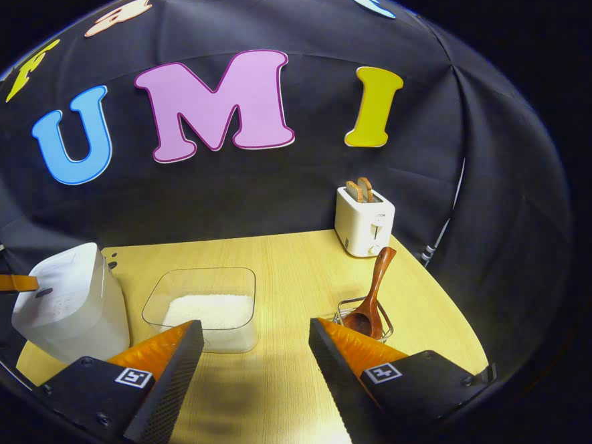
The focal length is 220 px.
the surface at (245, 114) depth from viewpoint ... 0.436 m
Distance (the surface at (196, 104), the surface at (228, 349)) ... 0.579 m
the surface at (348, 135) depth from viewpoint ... 0.550 m
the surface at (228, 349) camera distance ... 0.306 m
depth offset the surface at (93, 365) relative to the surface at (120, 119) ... -0.295 m
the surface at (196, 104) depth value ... 0.383 m
